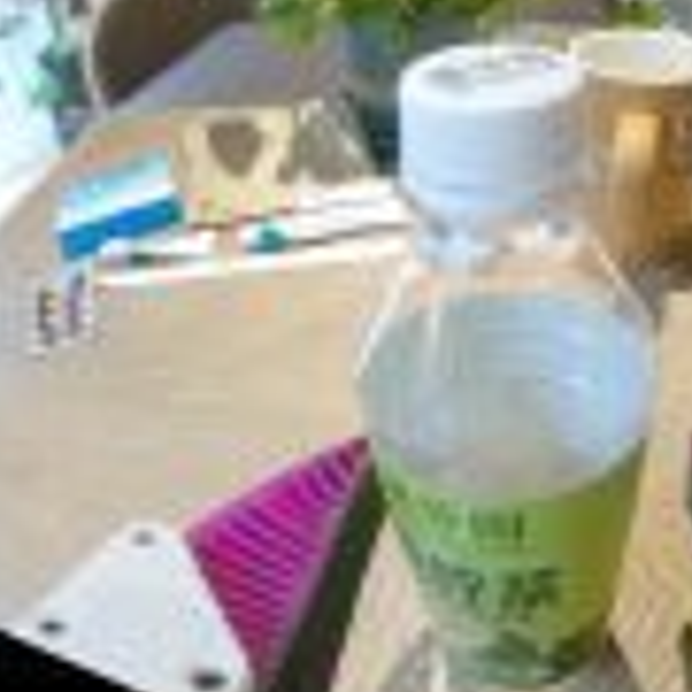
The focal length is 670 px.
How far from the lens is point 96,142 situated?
0.659 metres

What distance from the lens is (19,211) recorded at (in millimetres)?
566

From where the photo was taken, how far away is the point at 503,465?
0.116 m

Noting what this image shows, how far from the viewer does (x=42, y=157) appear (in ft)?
4.714

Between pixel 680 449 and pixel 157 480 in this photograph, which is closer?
pixel 680 449

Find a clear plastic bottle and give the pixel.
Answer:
(511, 411)

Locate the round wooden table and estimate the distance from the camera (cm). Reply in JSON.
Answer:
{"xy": [26, 411], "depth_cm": 37.3}

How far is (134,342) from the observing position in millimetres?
406

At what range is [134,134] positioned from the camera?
0.653 metres

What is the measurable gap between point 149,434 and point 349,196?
9.25 inches

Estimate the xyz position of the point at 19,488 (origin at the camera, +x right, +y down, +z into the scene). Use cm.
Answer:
(-18.5, 8.7, 32.9)

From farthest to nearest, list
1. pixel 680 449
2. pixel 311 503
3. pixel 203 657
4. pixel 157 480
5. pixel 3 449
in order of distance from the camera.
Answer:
1. pixel 3 449
2. pixel 157 480
3. pixel 680 449
4. pixel 311 503
5. pixel 203 657

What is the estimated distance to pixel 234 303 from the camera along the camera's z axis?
421 millimetres

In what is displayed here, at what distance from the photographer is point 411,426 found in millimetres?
120

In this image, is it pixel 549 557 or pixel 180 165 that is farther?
pixel 180 165

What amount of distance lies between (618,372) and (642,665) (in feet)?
0.546

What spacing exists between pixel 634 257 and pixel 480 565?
295mm

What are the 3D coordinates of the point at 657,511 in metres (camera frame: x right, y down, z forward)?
(0.126, 0.076, 0.260)

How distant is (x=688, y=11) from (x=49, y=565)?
4.261ft

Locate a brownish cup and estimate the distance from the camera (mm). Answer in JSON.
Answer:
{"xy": [657, 134], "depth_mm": 306}
